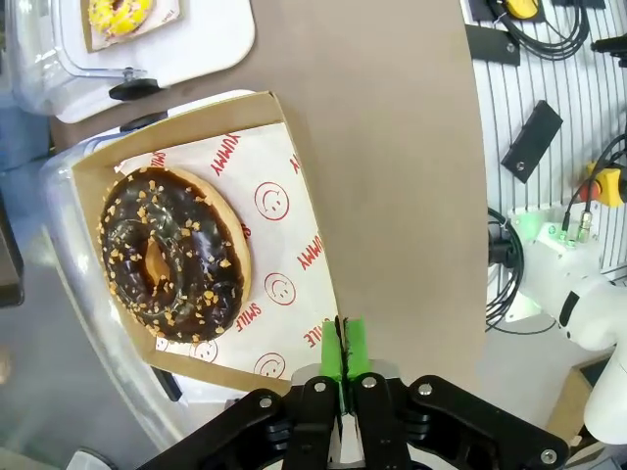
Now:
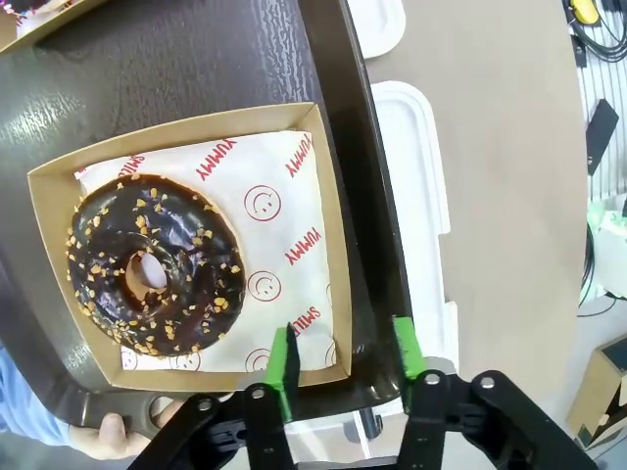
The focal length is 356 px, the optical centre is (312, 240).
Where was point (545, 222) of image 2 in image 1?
[428, 229]
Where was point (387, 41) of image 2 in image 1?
[236, 55]
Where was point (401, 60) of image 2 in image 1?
[258, 70]
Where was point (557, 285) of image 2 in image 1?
[453, 297]
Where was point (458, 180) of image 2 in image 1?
[317, 183]
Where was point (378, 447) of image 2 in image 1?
hidden
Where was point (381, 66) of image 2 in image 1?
[239, 77]
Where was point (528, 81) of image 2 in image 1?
[403, 81]
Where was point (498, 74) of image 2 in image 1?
[364, 76]
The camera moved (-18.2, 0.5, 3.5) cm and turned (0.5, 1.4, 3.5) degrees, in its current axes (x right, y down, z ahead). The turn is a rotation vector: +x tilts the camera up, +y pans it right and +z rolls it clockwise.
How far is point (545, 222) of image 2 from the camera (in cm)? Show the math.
In image 1: (428, 229)
Lens distortion: too large to triangulate
Estimated depth ≈ 42.1 cm
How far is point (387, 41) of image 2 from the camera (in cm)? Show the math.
In image 1: (236, 55)
Lens distortion: too large to triangulate
Estimated depth ≈ 31.8 cm
